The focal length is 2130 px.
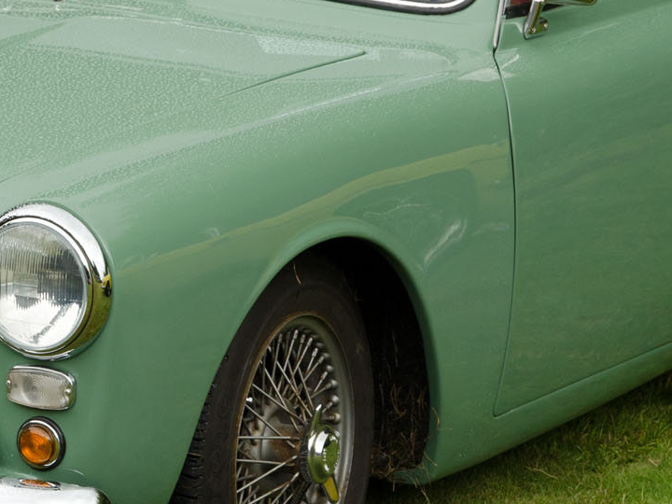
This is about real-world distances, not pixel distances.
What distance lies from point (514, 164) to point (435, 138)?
0.25 meters

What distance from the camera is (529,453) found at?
504 centimetres

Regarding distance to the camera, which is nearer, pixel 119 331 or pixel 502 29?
pixel 119 331

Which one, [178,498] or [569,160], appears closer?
[178,498]

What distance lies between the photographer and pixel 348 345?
12.9 ft

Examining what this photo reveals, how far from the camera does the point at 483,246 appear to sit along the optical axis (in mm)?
4085

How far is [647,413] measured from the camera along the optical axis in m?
5.39

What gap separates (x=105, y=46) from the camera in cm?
409

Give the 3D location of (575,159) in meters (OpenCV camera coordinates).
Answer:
(0.48, -0.19, 4.31)

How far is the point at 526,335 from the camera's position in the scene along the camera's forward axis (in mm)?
4273

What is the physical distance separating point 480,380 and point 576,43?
75 cm

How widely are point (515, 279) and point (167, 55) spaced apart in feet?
2.64

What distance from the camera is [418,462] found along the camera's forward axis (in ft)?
13.7

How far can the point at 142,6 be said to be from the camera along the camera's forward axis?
4316mm

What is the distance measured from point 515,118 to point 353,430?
686 mm

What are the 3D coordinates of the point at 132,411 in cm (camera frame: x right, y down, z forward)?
(-32, 25, 335)

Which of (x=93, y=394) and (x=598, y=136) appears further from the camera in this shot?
(x=598, y=136)

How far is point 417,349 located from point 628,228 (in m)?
0.66

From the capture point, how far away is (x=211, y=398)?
3559mm

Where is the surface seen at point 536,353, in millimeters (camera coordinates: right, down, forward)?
(398, 202, 4328)

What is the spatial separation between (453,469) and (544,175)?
1.98 ft
